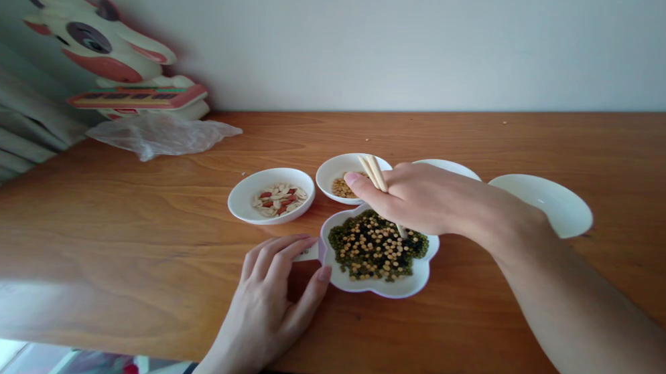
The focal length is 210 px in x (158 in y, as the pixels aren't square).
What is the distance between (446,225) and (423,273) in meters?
0.126

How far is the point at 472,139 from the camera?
15.74 inches

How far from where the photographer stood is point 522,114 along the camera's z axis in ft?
1.442

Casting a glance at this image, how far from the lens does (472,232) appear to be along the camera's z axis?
134 mm

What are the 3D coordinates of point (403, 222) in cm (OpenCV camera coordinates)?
(5.4, 3.6, 15.7)

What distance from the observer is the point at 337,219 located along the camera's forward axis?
30.8 centimetres

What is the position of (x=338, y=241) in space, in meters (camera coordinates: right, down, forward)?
(0.008, 0.096, 0.290)

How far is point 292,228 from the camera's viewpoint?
33.0cm

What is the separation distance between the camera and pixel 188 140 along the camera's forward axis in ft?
1.596

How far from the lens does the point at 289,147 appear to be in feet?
1.511

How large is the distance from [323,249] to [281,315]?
84 mm

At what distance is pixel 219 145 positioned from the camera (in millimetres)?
502

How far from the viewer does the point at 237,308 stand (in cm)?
22.8

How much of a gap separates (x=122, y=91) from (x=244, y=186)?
0.527 metres

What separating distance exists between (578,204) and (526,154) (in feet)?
0.620

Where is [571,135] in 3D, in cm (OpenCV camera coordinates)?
(50.8, -14.6, 37.0)

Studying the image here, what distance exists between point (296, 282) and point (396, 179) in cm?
20.5
